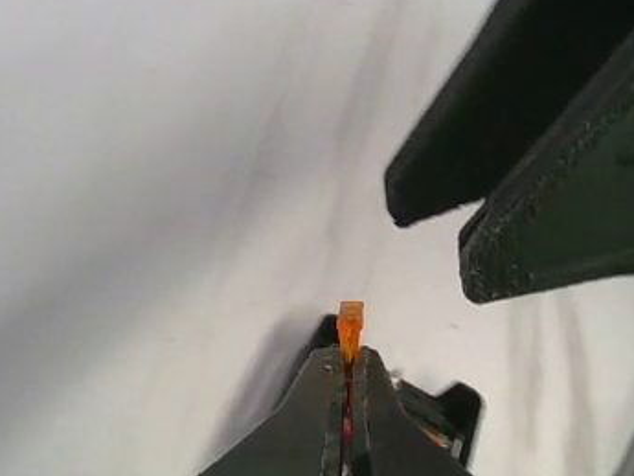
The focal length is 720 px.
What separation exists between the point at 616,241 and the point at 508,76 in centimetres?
4.7

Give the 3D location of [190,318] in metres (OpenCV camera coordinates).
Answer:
(-0.059, 0.038, 0.335)

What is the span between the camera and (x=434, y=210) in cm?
16.9

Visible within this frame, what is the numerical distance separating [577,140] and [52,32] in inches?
14.25

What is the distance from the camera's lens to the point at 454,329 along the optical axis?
0.386m

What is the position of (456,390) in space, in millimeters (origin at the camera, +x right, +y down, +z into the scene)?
(65, 71, 328)

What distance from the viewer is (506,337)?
394mm

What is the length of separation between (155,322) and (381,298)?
120 mm

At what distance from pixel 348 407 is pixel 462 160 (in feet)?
0.252

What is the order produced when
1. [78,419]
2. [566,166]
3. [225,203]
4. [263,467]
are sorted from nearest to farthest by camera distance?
[263,467] → [566,166] → [78,419] → [225,203]

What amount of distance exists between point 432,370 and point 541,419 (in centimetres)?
6.5

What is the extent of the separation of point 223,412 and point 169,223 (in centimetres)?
10.2

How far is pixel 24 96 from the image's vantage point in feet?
1.243

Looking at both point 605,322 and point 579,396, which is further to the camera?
point 605,322

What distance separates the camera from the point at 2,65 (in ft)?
1.266

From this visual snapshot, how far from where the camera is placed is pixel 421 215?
0.169 metres

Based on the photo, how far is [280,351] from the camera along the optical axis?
0.341 m

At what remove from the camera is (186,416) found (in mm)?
307

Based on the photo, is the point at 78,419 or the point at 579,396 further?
the point at 579,396

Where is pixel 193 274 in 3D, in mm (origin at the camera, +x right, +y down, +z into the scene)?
(-59, 18, 350)

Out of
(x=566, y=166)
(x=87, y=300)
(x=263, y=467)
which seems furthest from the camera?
(x=87, y=300)

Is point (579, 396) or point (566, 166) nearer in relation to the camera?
point (566, 166)

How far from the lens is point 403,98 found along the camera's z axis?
489 mm
